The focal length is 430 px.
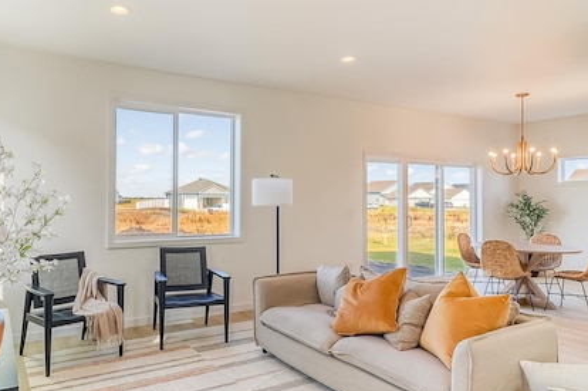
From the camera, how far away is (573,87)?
578 cm

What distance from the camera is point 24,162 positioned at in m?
3.75

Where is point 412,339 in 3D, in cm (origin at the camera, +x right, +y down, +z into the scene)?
(69, 85, 274)

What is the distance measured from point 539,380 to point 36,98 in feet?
14.2

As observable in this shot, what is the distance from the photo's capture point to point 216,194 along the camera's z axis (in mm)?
5111

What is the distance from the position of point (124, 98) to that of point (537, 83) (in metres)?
4.77

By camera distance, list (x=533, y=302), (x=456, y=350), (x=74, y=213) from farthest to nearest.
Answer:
(x=533, y=302)
(x=74, y=213)
(x=456, y=350)

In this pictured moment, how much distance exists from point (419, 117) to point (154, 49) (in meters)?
4.61

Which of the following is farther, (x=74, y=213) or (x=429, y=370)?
(x=74, y=213)

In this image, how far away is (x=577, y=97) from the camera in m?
6.37

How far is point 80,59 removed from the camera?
13.3ft

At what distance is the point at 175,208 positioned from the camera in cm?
477

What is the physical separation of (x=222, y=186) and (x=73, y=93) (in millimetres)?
1958

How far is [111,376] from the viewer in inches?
123

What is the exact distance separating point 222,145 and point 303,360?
282cm

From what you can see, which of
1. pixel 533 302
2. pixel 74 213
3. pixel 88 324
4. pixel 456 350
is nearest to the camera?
pixel 456 350

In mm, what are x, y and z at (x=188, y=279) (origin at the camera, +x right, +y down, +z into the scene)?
(-1092, 853, 4341)

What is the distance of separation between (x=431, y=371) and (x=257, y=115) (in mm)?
3673

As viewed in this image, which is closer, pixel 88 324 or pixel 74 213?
pixel 88 324

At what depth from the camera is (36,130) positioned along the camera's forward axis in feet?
12.5

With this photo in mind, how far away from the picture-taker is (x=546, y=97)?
6.33 m

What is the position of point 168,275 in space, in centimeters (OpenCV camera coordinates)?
(-127, 80, 424)

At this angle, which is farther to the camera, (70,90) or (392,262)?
(392,262)
